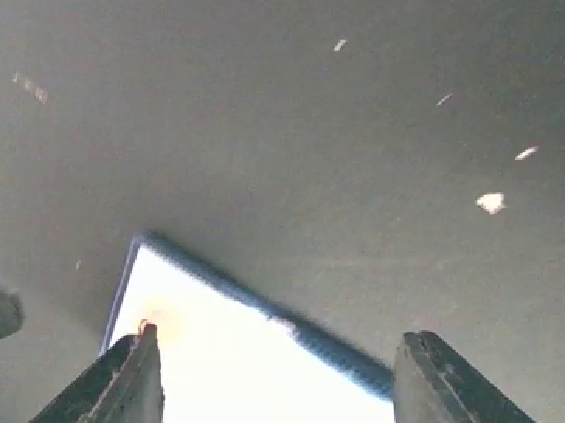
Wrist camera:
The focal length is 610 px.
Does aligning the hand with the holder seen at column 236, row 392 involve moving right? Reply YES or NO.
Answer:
NO.
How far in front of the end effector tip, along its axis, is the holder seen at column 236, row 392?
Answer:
Approximately 9.5 cm.
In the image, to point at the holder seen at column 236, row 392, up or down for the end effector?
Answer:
Down.
